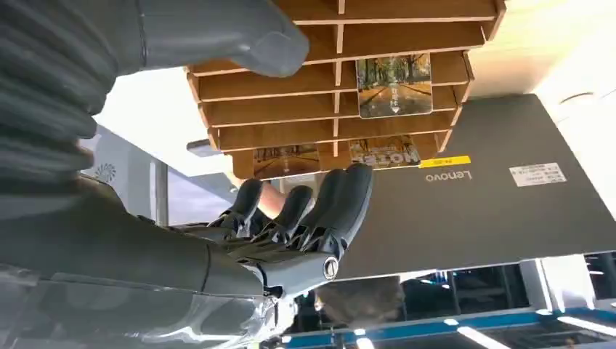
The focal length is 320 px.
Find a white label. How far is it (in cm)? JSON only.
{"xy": [538, 173], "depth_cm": 40.9}
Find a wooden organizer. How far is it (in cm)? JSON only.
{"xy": [290, 109], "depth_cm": 24.3}
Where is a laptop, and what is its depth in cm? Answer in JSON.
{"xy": [493, 195], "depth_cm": 39.8}
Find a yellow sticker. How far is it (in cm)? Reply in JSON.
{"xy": [444, 161], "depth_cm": 42.6}
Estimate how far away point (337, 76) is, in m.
0.218
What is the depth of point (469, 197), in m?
0.399
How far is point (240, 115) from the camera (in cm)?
24.0
